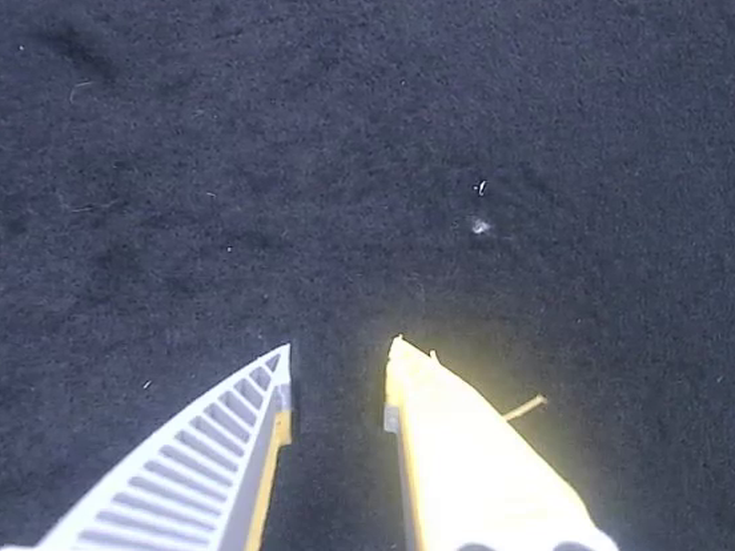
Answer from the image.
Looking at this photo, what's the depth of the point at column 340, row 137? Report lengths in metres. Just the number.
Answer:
0.227
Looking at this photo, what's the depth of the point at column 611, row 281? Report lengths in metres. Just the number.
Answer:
0.249
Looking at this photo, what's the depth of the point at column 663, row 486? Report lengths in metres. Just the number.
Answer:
0.219
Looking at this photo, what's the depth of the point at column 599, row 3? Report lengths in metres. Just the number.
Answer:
0.315
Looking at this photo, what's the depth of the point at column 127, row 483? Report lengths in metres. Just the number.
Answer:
0.092
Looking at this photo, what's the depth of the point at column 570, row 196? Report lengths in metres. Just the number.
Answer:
0.258
